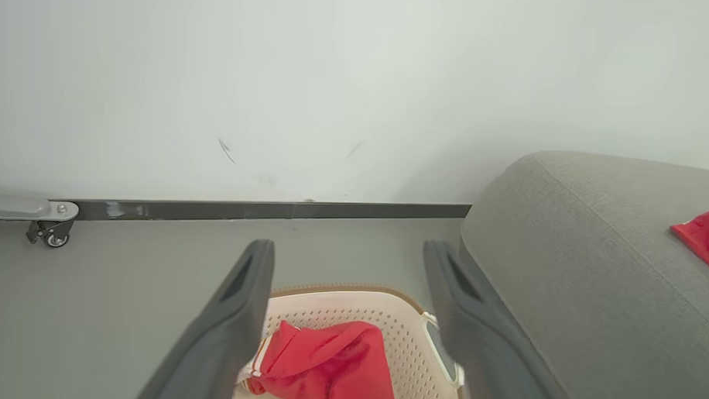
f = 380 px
[request] Less than 30 centimeters between the lens and the basket near (415, 362)?
[reply] Nope.
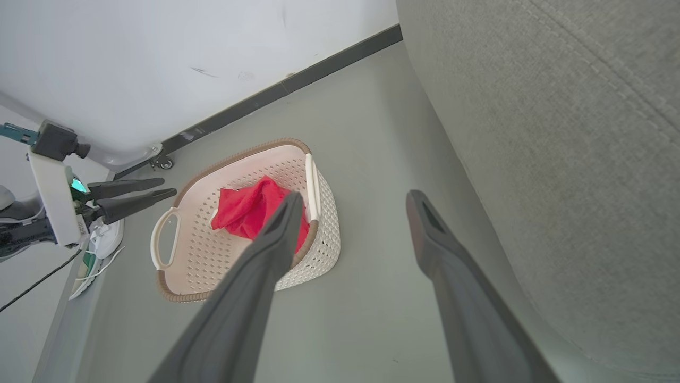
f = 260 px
[request] Less than 40 centimeters between the lens and the caster near (160, 160)?
[reply] Nope.
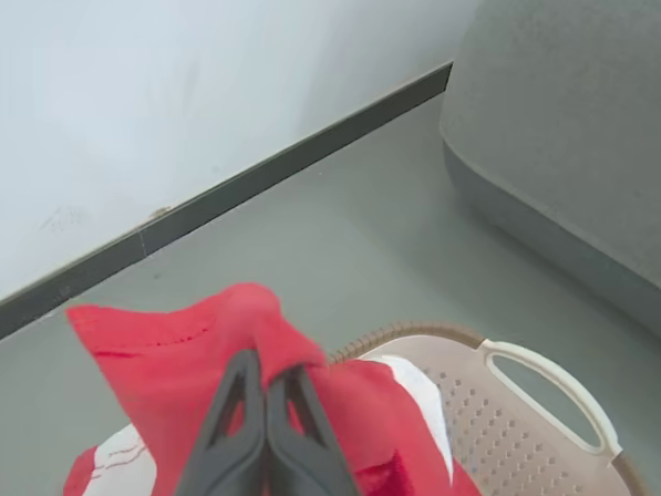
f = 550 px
[request] Less than 30 centimeters between the lens and the surface at (42, 112)?
[reply] Nope.
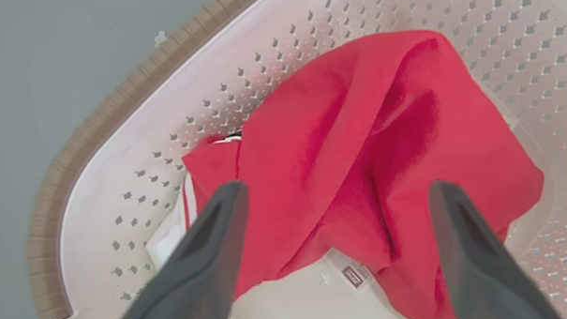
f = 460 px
[request] Less than 40 centimeters between the lens and the surface at (407, 311)?
[reply] Yep.
